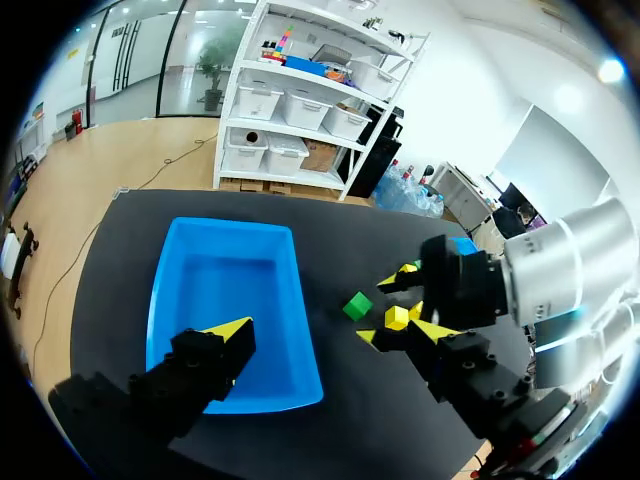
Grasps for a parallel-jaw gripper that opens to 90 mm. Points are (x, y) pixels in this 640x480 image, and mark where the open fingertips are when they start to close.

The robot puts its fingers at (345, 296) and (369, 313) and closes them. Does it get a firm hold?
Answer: Yes

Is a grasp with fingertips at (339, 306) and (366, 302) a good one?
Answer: Yes

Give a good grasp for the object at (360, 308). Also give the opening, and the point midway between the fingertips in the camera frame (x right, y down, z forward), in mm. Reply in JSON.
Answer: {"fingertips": [[335, 305], [372, 311]], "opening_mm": 67, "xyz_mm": [40, 102, 324]}

